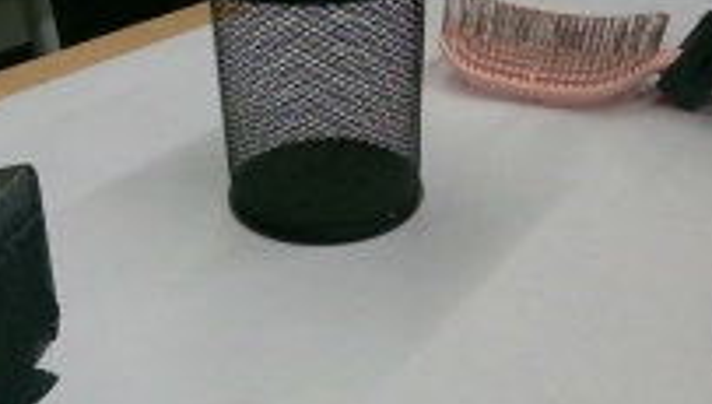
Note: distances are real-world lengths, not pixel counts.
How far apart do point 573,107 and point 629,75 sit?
32 mm

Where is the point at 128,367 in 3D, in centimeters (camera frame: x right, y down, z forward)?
(-7.3, 5.3, 24.0)

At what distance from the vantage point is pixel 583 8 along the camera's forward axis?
1.825 feet

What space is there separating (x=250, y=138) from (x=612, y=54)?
21.6cm

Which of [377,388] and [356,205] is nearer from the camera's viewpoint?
[377,388]

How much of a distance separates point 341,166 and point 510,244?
0.073 meters

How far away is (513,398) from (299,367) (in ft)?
0.219

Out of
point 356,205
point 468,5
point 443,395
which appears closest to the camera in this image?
point 443,395

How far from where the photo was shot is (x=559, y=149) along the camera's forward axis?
1.213 feet

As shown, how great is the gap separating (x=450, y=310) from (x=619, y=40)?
0.698 feet

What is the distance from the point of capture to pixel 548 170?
35.1 centimetres

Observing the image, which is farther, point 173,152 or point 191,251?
point 173,152

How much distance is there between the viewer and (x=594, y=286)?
276mm

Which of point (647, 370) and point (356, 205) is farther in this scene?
point (356, 205)

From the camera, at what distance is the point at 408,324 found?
257 mm

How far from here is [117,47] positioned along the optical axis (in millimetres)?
573

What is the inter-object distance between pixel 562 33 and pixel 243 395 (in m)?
0.277

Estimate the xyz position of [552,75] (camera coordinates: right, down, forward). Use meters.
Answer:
(0.104, -0.067, 0.412)

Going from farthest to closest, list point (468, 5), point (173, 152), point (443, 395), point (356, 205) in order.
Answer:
point (468, 5), point (173, 152), point (356, 205), point (443, 395)

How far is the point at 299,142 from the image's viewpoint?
281mm

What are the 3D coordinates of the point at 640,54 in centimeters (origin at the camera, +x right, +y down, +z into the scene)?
(14.7, -7.6, 40.1)

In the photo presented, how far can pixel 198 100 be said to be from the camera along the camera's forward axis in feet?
1.411

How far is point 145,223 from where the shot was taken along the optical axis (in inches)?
12.47
